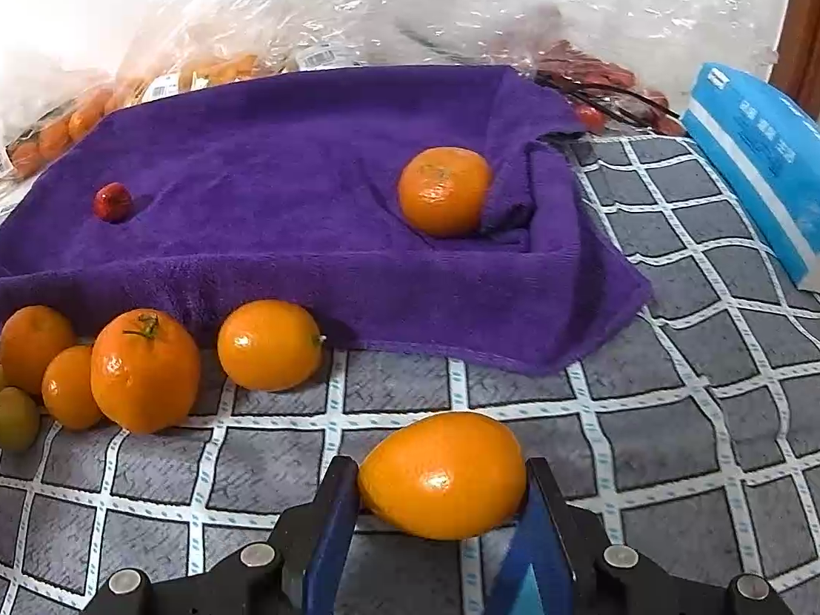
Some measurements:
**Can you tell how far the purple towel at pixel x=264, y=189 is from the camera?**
23.0 cm.

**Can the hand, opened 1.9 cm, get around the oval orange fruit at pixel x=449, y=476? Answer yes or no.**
No.

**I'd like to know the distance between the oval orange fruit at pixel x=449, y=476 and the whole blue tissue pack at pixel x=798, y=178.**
22.5 cm.

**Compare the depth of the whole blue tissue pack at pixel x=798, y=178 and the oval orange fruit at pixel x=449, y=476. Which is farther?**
The whole blue tissue pack.

